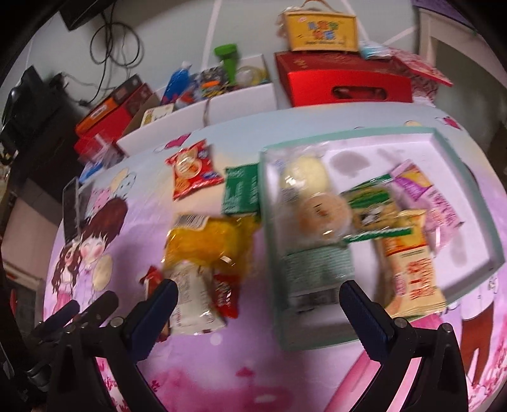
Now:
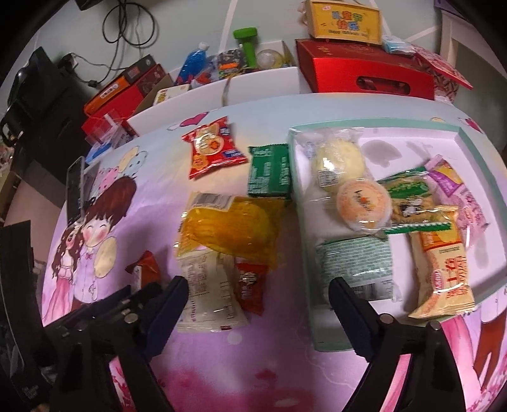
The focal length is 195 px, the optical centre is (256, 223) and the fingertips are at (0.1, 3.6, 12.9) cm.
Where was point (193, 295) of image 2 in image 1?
[178, 303]
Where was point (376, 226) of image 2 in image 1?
[335, 236]
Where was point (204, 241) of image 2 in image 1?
[185, 257]
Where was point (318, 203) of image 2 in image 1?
[283, 218]
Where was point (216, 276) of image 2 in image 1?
[197, 286]
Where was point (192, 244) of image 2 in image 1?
[176, 259]
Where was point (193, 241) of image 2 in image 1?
[176, 256]
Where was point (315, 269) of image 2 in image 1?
[281, 277]
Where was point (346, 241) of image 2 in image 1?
[308, 251]
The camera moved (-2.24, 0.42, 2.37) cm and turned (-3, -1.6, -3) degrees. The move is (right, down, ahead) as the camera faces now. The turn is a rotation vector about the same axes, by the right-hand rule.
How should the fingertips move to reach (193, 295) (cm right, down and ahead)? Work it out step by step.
In image 1: (178, 303)
Lens distortion: too large to triangulate
Depth by eye ≈ 16.2 cm
Right of the camera ≈ -5.8 cm
Down from the camera ≈ 6.5 cm
From the fingertips = (right, down, depth) - fingertips = (-5.8, 6.5, 16.2) - (0.1, 3.6, 12.9) = (-5.9, 2.9, 3.3) cm
Would the fingertips close on that exact spot? no
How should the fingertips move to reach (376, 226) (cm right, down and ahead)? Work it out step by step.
In image 1: (335, 236)
Lens distortion: too large to triangulate
Depth by eye ≈ 12.9 cm
Right of the camera ≈ 9.1 cm
Down from the camera ≈ 0.2 cm
From the fingertips = (right, down, depth) - fingertips = (9.1, 0.2, 12.9) - (0.1, 3.6, 12.9) = (9.0, -3.4, 0.0) cm
Would the fingertips close on that exact spot? no
